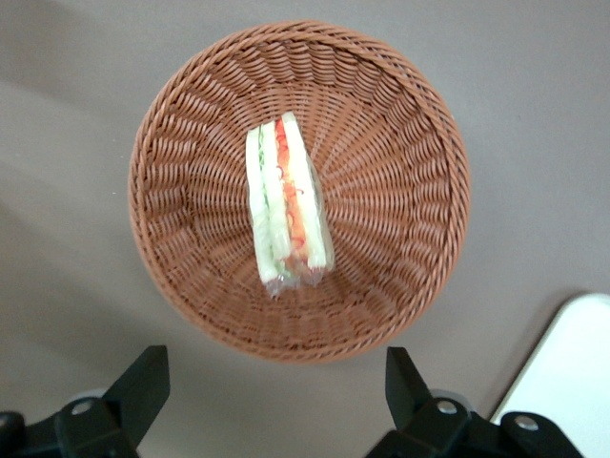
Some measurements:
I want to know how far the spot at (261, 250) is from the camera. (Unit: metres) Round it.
0.26 metres.
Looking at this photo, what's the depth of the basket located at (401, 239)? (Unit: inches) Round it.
Maybe 14 inches.
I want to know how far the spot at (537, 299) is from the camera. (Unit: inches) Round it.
Its depth is about 15 inches.
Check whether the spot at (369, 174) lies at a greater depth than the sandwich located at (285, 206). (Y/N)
Y
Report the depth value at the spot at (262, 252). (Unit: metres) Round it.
0.26 metres, roughly.
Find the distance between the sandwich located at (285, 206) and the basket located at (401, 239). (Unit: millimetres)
~143 millimetres
